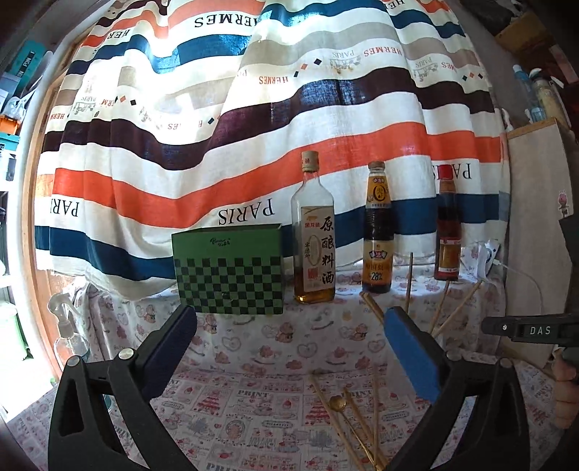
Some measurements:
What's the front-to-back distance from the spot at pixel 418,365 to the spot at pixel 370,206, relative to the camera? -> ~12.4 inches
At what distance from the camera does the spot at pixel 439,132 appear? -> ~15.0 inches
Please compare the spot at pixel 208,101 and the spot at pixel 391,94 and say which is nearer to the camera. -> the spot at pixel 391,94
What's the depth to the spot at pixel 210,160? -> ~14.2 inches
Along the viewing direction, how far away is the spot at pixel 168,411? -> ~9.4 inches
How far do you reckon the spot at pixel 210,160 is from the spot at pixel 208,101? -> ~6.6 inches
